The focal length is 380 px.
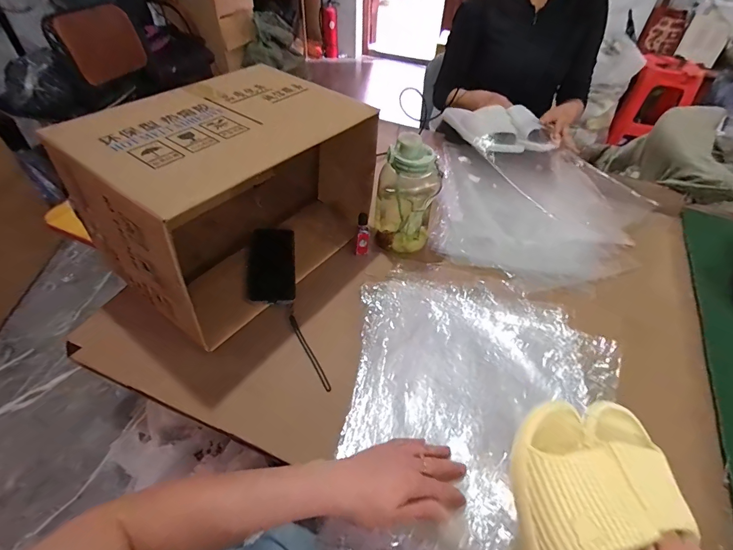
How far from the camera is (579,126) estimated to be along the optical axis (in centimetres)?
223.0

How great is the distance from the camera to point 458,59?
1.076m

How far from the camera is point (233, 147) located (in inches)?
19.43

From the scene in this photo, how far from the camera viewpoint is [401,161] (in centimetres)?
61.5

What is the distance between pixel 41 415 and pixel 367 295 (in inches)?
48.55

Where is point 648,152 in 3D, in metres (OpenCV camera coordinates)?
(0.854, -0.369, 1.137)

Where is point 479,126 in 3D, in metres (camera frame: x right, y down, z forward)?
(0.285, -0.374, 0.949)

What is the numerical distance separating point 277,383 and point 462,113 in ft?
2.609

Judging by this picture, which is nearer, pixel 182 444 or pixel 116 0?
pixel 182 444

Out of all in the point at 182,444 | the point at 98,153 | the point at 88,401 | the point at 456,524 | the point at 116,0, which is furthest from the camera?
the point at 116,0

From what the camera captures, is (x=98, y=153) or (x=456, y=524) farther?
(x=98, y=153)

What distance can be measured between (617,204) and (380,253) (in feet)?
1.876

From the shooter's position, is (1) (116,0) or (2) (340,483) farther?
(1) (116,0)

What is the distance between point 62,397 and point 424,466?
1333 millimetres

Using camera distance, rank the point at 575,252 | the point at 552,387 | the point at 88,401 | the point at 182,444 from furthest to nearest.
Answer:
the point at 88,401
the point at 182,444
the point at 575,252
the point at 552,387

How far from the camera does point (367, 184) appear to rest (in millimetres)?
712

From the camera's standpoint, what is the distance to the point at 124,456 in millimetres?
1043

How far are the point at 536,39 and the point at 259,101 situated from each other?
831mm

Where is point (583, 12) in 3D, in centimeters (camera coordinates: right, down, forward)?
(55.9, -67.3, 96.6)

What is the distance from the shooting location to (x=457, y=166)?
3.075 ft

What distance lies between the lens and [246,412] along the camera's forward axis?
54.9 cm

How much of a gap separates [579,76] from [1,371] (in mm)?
2081

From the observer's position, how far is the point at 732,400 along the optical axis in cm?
53.4
